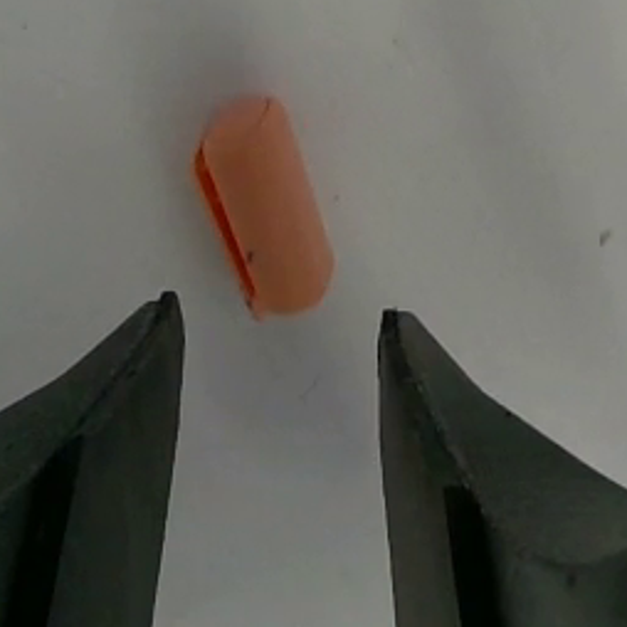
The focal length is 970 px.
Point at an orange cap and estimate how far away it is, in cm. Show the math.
Pixel: (250, 169)
Edge pixels: (228, 105), (297, 311)
Size in the image = sqrt((297 - 228)^2 + (311 - 105)^2) = 217 px
Physical size: about 4.3 cm
Depth = focal length * physical size / size in the image = 970 * 4.3 / 217 = 19.2 cm
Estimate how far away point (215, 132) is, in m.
0.183
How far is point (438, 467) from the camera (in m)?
0.087
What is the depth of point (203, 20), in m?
0.186
